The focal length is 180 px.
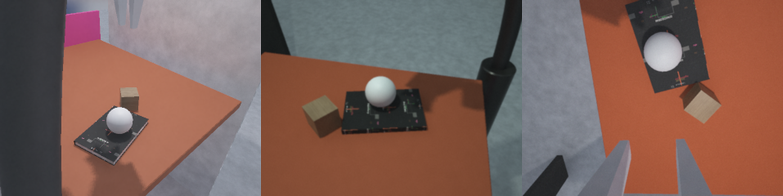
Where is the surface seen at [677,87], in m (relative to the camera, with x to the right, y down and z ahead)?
(0.054, -0.022, 0.370)

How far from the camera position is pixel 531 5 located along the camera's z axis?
107.2 cm

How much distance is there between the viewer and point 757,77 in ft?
1.174

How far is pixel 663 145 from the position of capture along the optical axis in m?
0.449

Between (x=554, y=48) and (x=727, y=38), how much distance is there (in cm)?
112.5

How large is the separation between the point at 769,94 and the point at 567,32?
112.7 cm

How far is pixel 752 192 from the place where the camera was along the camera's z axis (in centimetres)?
48.9

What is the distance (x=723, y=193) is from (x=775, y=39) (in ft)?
1.412

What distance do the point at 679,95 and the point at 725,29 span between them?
0.161 m

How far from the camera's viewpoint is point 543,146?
4.871 ft

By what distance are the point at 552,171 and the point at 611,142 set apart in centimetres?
119.2

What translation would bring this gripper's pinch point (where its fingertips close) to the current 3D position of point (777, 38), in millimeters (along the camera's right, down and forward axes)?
(242, -147, 212)

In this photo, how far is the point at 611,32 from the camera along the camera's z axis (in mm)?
353

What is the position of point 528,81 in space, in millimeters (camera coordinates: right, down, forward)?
(-817, -114, 1265)

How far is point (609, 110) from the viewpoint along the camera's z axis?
42.4cm

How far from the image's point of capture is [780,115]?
1.268 feet

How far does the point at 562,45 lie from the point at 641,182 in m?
0.990

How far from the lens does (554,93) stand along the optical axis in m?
1.286

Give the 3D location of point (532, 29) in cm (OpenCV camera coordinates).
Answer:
(-70.6, -40.4, 112.7)
